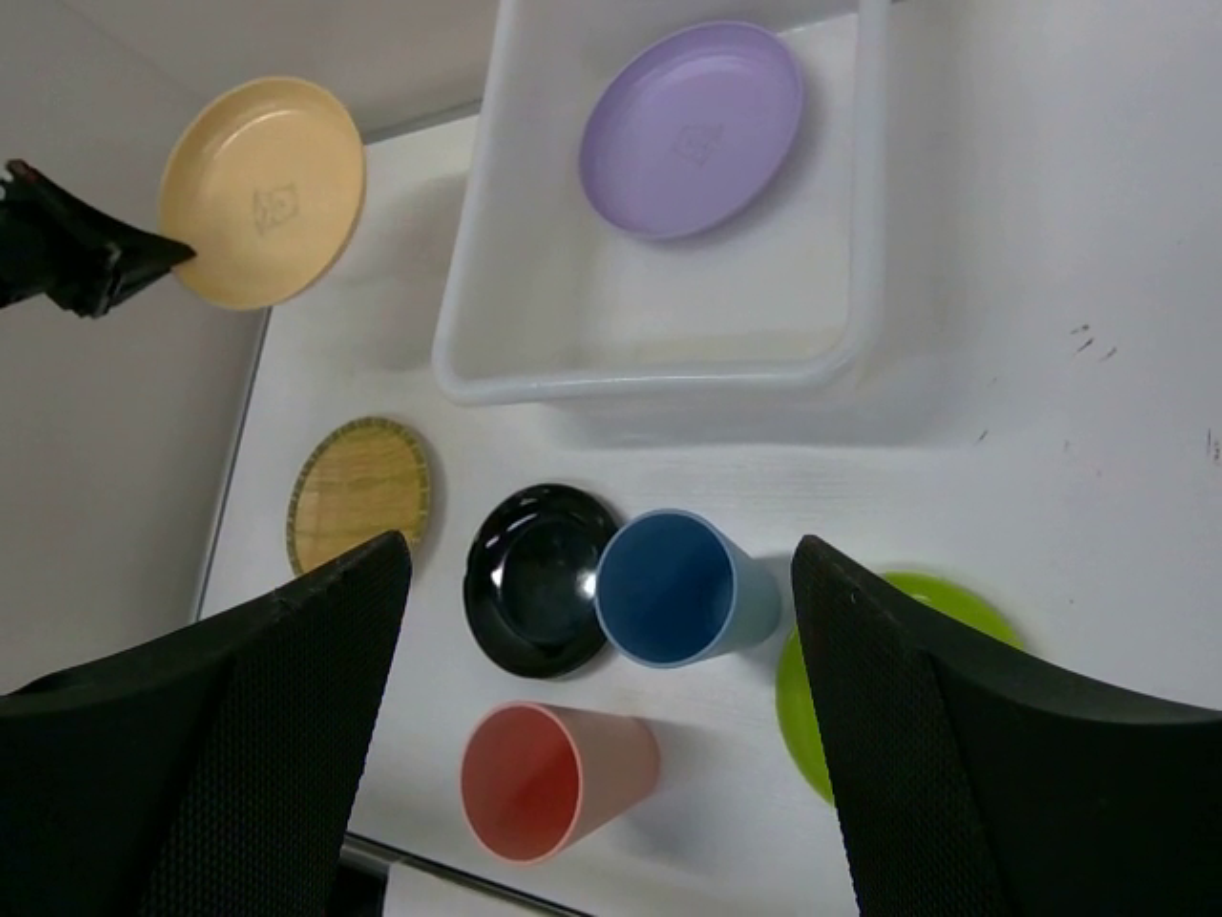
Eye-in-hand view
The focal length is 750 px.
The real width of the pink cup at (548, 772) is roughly 3 inches.
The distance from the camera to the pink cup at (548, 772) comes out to 19 inches.
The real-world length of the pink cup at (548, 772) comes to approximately 5 inches.
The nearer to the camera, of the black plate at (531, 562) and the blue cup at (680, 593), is the blue cup.
